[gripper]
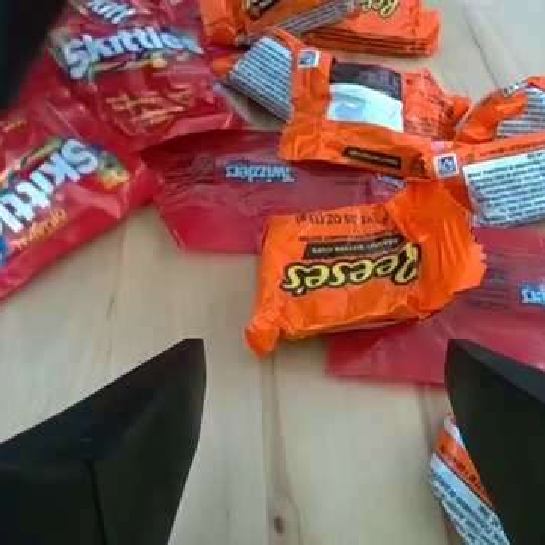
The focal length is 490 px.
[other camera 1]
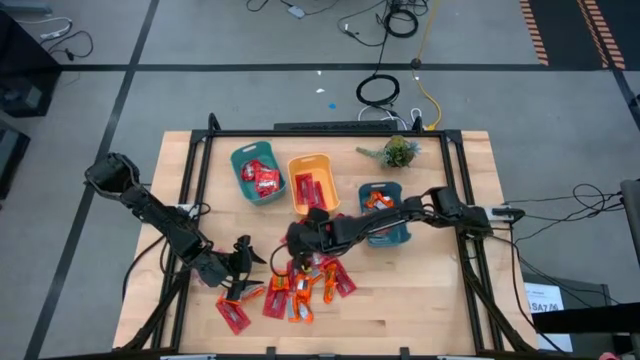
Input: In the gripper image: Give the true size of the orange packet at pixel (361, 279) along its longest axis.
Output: Roughly 0.065 metres.
